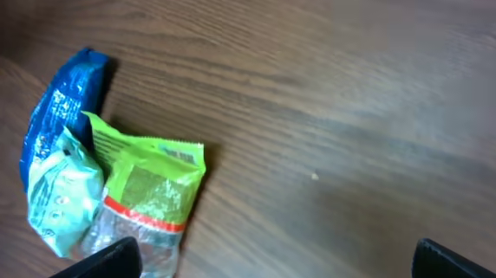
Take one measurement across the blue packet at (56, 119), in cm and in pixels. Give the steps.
Actual size ≈ 5.9 cm
Edge pixels: (33, 112), (90, 130)
Size in the image = √((90 − 33)² + (130 − 112)²) = 60 px
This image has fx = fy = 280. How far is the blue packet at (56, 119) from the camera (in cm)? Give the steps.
Distance from the camera = focal length × actual size ÷ size in the image = 280 × 5.9 ÷ 60 = 27.5 cm
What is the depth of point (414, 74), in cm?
21.6
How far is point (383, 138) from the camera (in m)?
0.223
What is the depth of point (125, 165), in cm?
26.1
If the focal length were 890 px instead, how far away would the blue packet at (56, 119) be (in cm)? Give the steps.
Distance from the camera = focal length × actual size ÷ size in the image = 890 × 5.9 ÷ 60 = 87.5 cm
